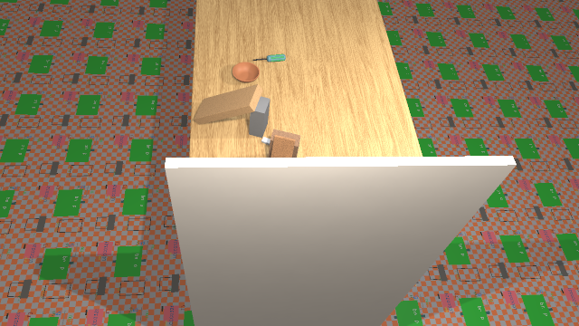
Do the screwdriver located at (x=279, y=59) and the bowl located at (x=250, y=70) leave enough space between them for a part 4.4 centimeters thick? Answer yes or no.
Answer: No
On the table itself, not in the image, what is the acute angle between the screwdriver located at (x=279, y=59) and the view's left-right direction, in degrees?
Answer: 13
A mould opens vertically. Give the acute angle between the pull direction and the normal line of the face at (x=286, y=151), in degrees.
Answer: 73
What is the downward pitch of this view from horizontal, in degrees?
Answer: 54
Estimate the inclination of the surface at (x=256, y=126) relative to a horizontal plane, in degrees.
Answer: 90
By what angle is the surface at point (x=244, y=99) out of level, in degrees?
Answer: 36
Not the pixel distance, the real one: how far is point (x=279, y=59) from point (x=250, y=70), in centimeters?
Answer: 9.6
